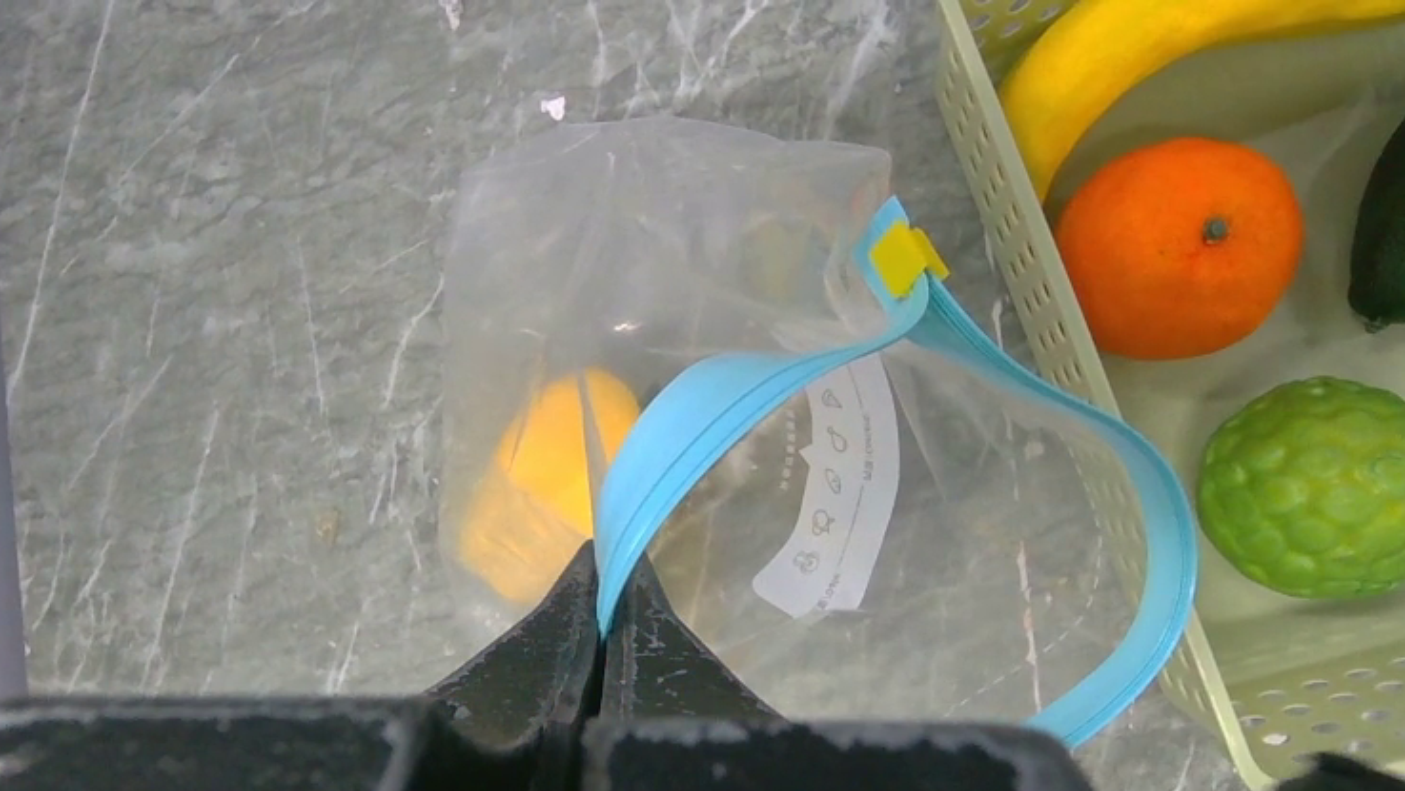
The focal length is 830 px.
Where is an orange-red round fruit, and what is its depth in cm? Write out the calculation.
Location: (1184, 220)
Endpoints: (1146, 147), (1226, 345)
Span in the image = √((1226 − 1146)² + (345 − 147)²) = 214 px
Real span ≈ 7.1 cm
Distance from the camera = focal length × real span / span in the image = 830 × 7.1 / 214 = 27.5 cm
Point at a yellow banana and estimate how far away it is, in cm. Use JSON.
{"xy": [1116, 39], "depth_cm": 26.9}
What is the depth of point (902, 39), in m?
0.35
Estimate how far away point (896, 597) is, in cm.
34.6
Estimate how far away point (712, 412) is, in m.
0.11
